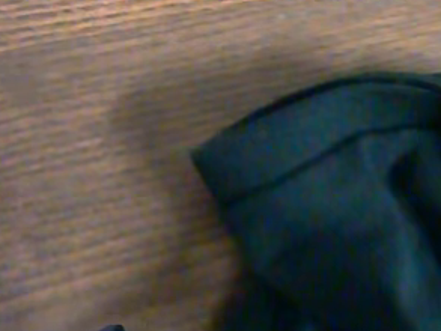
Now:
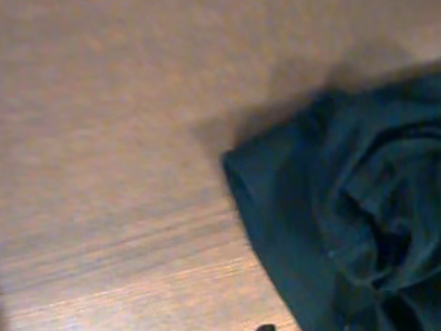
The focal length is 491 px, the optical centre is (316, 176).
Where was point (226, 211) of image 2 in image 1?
out of view
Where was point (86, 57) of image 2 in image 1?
out of view
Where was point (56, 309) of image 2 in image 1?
out of view
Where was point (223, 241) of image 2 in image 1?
out of view
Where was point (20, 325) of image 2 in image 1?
out of view
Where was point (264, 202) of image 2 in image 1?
out of view
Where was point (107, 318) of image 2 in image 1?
out of view
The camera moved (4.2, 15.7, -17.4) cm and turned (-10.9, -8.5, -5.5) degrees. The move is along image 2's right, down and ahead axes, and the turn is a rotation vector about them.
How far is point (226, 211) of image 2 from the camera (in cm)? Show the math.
Match in image 1: out of view, so can't triangulate
Depth by eye ~ 32.6 cm
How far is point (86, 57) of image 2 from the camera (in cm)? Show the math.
Match in image 1: out of view, so can't triangulate
Depth by eye ~ 30.6 cm
